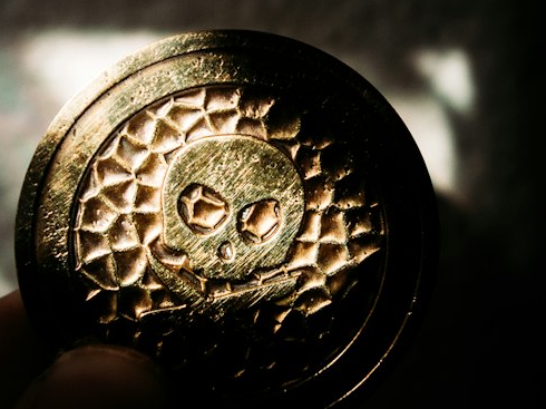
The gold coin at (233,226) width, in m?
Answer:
0.044 meters.
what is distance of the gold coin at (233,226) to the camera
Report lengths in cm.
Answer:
11.9 centimeters.
